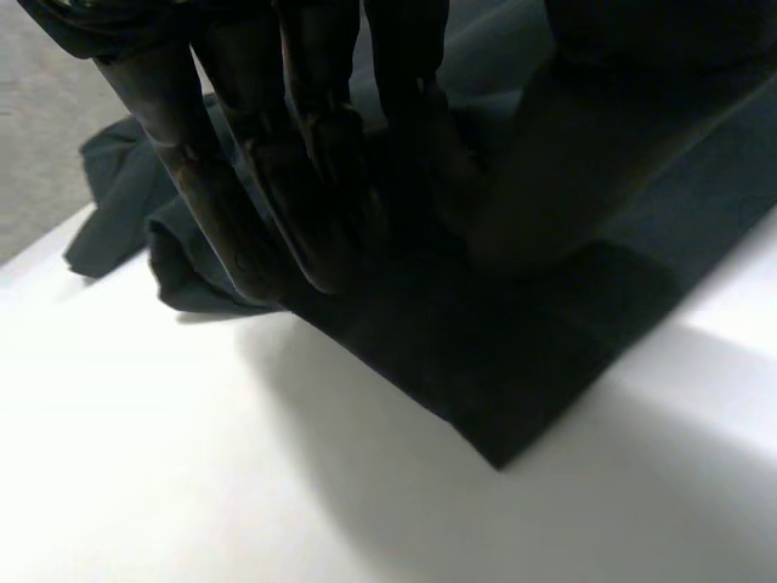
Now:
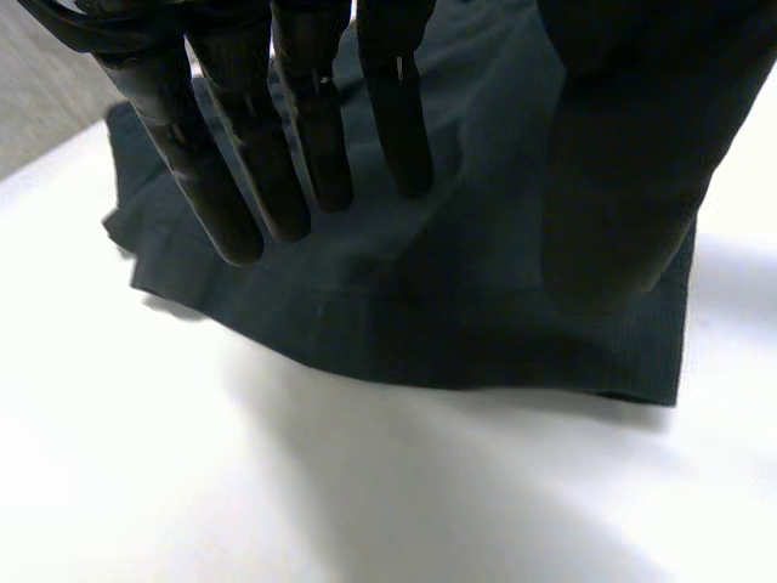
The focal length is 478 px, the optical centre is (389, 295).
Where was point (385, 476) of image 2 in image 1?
out of view
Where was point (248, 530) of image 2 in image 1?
out of view
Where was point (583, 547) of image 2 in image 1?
out of view
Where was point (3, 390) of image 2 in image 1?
[127, 417]
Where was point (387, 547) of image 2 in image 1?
out of view
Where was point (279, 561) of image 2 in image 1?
out of view
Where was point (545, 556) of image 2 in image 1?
out of view
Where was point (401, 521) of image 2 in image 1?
out of view
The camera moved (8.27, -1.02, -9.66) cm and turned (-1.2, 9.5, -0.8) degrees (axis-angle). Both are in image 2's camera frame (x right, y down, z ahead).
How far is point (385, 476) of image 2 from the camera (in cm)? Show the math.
In image 1: out of view, so can't triangulate
Estimated depth ≈ 17.9 cm
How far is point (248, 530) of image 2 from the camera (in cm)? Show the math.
In image 1: out of view, so can't triangulate
Estimated depth ≈ 17.9 cm
